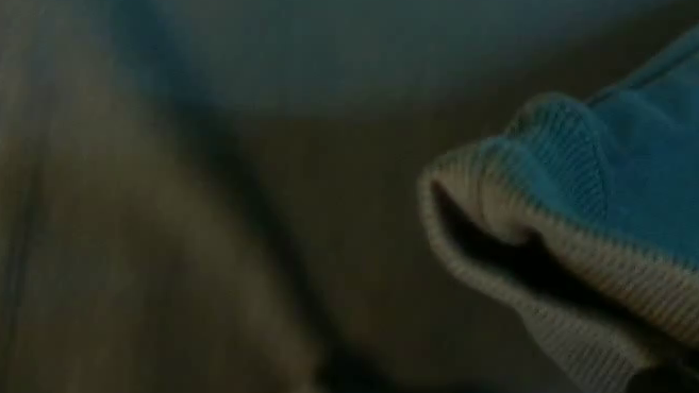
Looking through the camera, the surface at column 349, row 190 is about 10.1 in away.
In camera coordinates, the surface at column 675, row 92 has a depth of 11.7 in.
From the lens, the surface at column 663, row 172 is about 11.6 in away.
